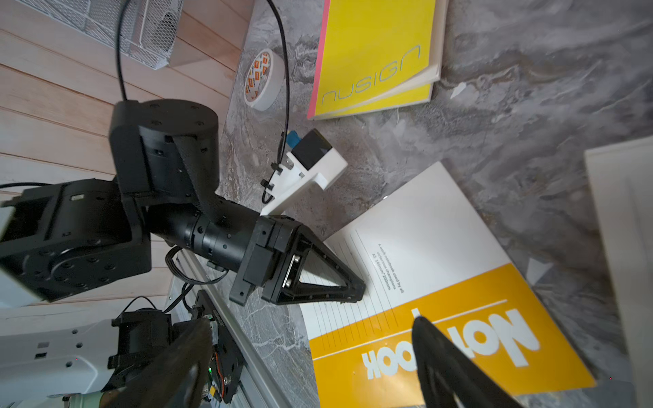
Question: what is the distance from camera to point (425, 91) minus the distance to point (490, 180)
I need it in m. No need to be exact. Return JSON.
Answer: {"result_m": 0.03}

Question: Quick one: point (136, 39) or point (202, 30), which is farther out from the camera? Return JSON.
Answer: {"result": "point (202, 30)"}

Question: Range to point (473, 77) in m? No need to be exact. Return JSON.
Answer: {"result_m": 0.18}

